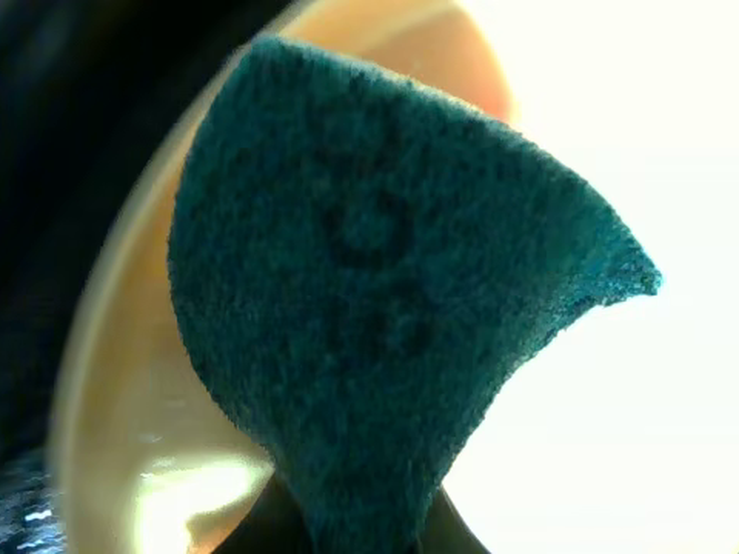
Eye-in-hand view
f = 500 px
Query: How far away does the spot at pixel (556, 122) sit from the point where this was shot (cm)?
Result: around 11.4 cm
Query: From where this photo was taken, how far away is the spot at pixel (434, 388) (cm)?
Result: around 6.6 cm
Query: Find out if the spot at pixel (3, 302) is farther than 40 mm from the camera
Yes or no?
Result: yes
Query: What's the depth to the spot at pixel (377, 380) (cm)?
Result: around 6.5 cm
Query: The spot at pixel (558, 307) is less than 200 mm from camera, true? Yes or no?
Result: yes
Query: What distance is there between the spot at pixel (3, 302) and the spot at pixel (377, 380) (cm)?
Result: around 6.0 cm
